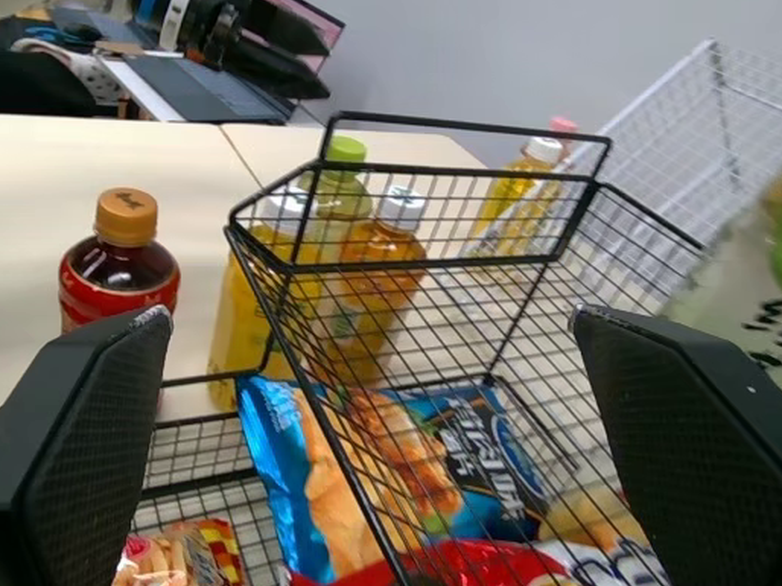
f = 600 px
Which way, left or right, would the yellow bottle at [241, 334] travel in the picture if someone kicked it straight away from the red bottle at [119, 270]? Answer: Right
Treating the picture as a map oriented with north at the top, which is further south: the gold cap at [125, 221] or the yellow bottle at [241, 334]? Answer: The yellow bottle
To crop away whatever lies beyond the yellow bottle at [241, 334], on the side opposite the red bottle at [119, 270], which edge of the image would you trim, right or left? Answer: Right
